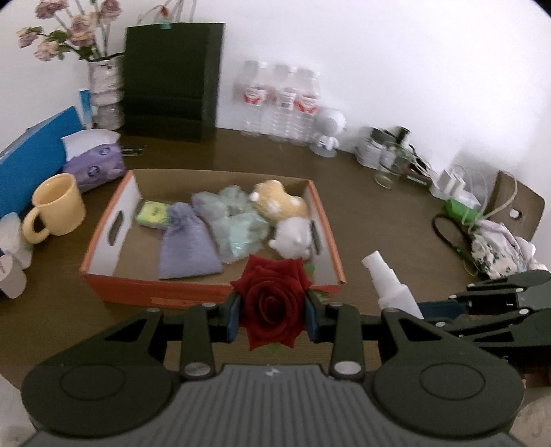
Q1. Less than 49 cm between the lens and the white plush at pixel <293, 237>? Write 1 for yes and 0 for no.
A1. 1

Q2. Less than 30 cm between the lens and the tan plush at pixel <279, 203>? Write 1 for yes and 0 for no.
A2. 0

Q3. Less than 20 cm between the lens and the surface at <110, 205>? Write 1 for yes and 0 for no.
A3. 0

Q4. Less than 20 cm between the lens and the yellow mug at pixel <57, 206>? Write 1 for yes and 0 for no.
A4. 0

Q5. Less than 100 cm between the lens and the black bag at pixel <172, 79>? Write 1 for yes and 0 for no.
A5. 1

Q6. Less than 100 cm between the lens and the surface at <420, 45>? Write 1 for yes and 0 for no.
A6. 1

